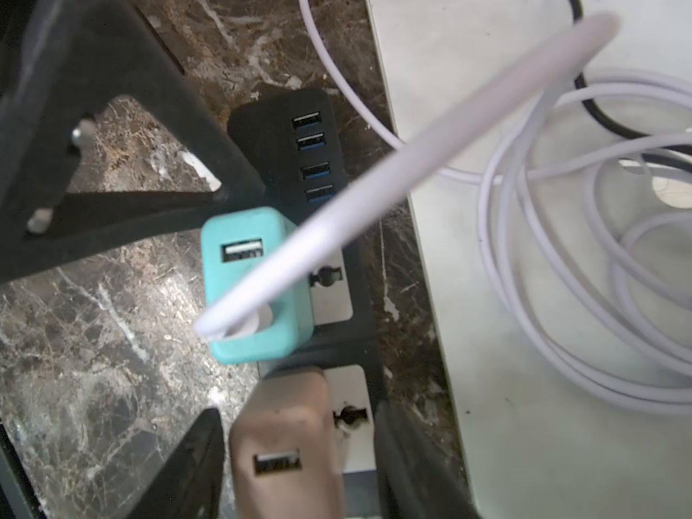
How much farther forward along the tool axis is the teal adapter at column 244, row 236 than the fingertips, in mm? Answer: 31 mm forward.
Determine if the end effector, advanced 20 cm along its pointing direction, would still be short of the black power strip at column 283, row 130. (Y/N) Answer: N
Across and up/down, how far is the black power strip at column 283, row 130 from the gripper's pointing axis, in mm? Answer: 9 mm left, then 50 mm up.
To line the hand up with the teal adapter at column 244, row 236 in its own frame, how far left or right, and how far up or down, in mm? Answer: 18 mm left, then 36 mm up.
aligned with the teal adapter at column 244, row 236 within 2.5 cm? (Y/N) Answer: N
